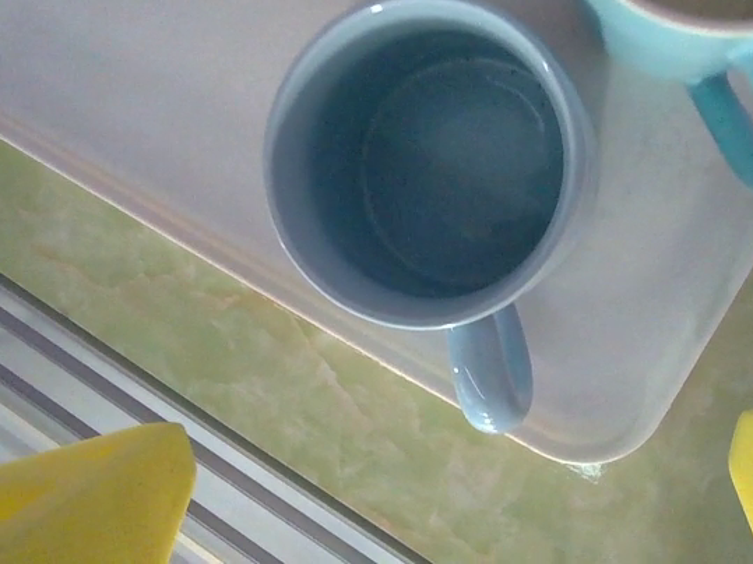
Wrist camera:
For the metal rail at column 84, row 370 versus the blue cup at column 428, row 159, the item nearer the tool tip is the blue cup.
